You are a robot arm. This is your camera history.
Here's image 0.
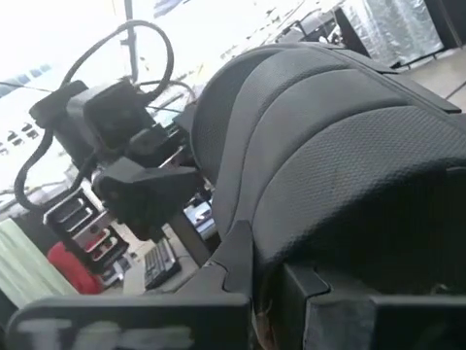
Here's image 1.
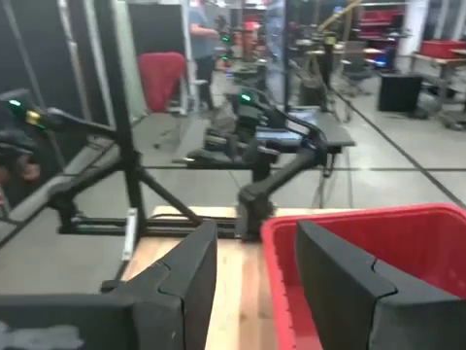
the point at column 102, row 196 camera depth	2.865 metres
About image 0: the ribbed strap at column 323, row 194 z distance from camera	0.080 metres
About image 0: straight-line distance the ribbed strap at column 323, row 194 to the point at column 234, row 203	0.047 metres
